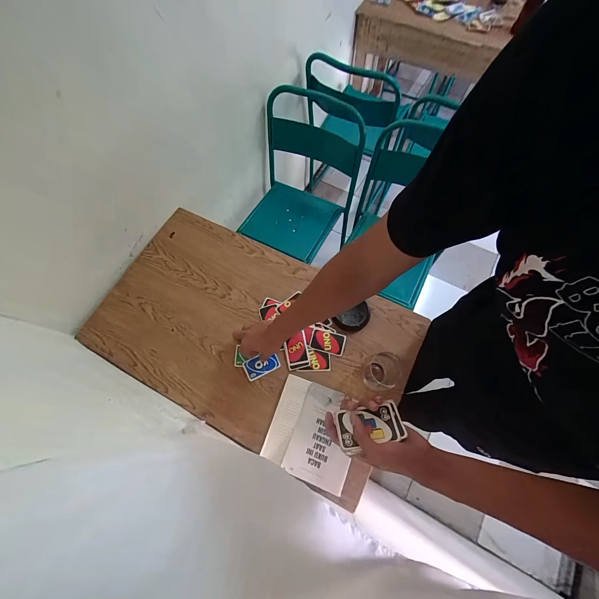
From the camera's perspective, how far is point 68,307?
0.71 m

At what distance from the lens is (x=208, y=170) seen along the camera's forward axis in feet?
3.95

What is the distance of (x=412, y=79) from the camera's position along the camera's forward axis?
2.16 meters

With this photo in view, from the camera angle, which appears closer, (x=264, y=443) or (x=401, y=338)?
(x=264, y=443)

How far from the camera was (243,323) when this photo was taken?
2.363 ft

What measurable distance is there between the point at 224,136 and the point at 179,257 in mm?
566

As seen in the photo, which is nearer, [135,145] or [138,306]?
[138,306]

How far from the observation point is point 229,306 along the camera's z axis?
73.6 cm

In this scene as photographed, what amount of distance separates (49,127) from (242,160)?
73.4 centimetres

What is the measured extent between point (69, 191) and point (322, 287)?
0.59 metres

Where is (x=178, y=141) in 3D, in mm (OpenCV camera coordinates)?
(-481, -623, 1079)

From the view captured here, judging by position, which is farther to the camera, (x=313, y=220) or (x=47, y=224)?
(x=313, y=220)

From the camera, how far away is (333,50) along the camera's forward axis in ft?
4.66

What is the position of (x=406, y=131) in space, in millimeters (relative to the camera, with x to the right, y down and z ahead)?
(424, -667, 1086)

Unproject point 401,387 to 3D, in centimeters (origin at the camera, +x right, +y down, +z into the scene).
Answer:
(24.4, 20.9, 64.9)

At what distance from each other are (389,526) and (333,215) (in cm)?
104.3

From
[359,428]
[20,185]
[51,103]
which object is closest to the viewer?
[359,428]

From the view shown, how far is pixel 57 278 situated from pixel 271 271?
0.53 metres

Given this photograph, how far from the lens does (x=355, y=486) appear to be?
583mm

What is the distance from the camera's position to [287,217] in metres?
1.13

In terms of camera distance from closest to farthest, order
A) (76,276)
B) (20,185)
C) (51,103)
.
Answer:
(51,103)
(20,185)
(76,276)

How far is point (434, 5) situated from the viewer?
1.35 metres

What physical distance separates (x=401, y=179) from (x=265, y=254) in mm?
621
